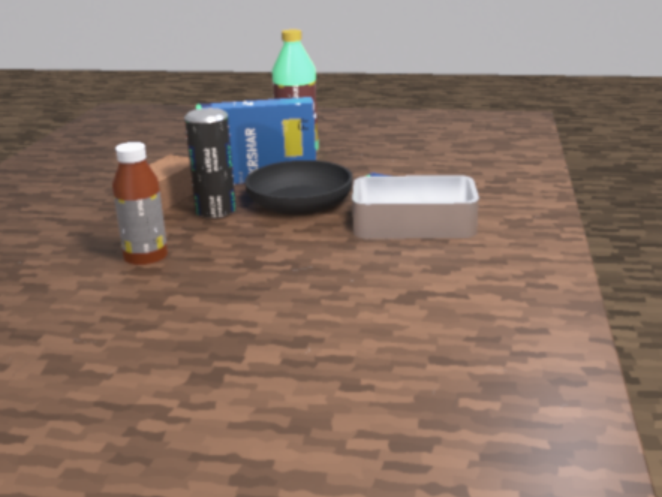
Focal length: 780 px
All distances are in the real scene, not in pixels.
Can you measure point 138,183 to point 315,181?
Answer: 31 centimetres.
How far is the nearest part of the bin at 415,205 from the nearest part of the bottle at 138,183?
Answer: 22 centimetres.
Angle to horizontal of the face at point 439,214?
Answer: 90°.
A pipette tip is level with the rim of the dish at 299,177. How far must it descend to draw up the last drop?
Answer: 3 centimetres.
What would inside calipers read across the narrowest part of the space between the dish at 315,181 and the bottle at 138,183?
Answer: 14 centimetres.
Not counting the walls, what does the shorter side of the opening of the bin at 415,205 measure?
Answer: 8 centimetres.
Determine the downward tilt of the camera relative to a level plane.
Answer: 26°.
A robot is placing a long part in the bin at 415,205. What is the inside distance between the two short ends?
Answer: 14 centimetres.
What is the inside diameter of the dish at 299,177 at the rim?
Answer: 13 centimetres.
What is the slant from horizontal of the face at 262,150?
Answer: 90°.
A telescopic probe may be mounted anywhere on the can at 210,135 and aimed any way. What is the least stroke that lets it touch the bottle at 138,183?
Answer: 9 centimetres.
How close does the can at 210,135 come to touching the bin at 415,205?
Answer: 16 centimetres.
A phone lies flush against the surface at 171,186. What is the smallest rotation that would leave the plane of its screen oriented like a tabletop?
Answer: 89°.
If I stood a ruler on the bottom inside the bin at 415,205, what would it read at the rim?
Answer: 4 centimetres.
